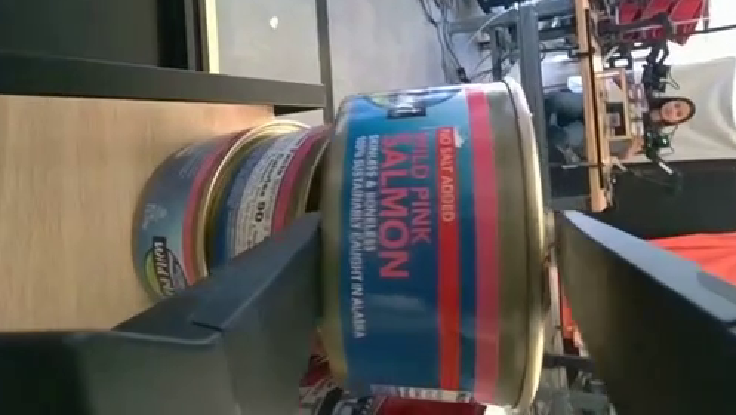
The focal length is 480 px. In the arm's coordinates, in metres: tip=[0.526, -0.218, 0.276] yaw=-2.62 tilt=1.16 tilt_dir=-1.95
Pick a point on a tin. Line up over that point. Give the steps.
Tin: pixel (434, 280)
Spot straight below the gripper: (447, 230)
Gap right in the image ≈ -0.010 m
Gap up in the image ≈ -0.011 m
Image right, in the arm's axes = (cos(yaw), sin(yaw)) = (cos(-2.62), sin(-2.62)) = (-0.867, -0.498)
Image up, in the arm's axes = (-sin(yaw), cos(yaw)) = (0.498, -0.867)
Move = gap right · image right + gap up · image up = -0.010 · (-0.867, -0.498) + (-0.011) · (0.498, -0.867) = (0.003, 0.015) m
New position = tip + move = (0.526, -0.218) + (0.003, 0.015) = (0.529, -0.203) m
Length of the move = √(0.003² + 0.015²) = 0.015 m
Lined up already (within 0.02 m)? 0.015 < 0.02, so yes
